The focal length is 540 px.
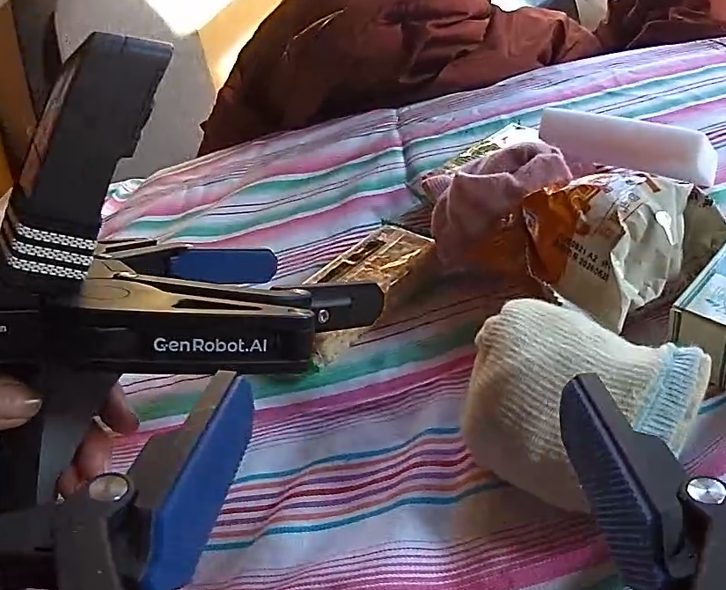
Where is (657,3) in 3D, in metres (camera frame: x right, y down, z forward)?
(0.317, -0.309, 0.458)

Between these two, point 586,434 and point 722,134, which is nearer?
point 586,434

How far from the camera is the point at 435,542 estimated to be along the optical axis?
160mm

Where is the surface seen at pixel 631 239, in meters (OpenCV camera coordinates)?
(0.101, -0.019, 0.185)

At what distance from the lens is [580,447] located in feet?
0.323

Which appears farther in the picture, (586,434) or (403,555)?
(403,555)

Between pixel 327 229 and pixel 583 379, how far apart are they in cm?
26.6

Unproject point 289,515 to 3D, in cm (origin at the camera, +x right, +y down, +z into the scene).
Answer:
(-2.8, 8.0, 18.5)

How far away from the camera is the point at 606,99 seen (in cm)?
38.5

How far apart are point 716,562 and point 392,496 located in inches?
5.28

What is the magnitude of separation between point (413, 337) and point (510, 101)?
279 millimetres

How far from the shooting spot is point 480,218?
0.233m

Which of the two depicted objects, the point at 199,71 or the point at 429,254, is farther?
the point at 199,71

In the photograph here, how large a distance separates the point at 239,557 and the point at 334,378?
0.093 m

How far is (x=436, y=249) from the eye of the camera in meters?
0.272

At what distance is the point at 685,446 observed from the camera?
0.508 ft

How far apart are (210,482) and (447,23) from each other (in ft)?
1.489

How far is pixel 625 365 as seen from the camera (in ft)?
0.450

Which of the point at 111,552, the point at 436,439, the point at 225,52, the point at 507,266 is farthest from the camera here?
the point at 225,52

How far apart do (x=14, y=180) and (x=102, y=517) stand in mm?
1739

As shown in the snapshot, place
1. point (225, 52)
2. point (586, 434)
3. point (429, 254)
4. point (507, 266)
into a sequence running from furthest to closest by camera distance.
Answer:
point (225, 52) > point (429, 254) > point (507, 266) > point (586, 434)

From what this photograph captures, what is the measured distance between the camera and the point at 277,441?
0.218 m

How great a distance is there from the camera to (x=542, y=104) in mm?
409
